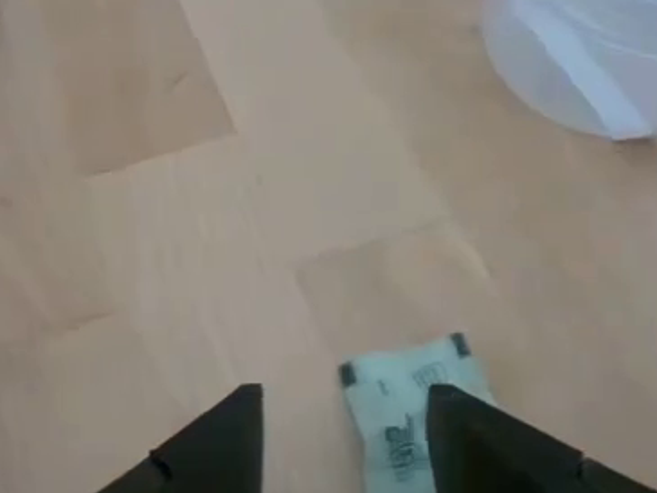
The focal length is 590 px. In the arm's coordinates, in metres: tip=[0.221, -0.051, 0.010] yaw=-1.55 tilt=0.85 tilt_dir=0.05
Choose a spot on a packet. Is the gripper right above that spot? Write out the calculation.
Packet: pixel (402, 457)
Where the gripper would land: (337, 443)
Error right in the picture ≈ 0.014 m
Error up in the picture ≈ -0.003 m
Picture right, in the arm's axes = (cos(yaw), sin(yaw)) = (cos(-1.55), sin(-1.55)) = (0.021, -1.000)
Picture up, in the arm's axes = (-sin(yaw), cos(yaw)) = (1.000, 0.021)
Move = error right × picture right + error up × picture up = 0.014 × (0.021, -1.000) + (-0.003) × (1.000, 0.021) = (-0.003, -0.014) m
Goal = tip + move = (0.221, -0.051) + (-0.003, -0.014) = (0.218, -0.065) m
Length of the move = √((-0.003)² + (-0.014)²) = 0.014 m
Lined up (within 0.02 m)? 0.014 < 0.02, so yes
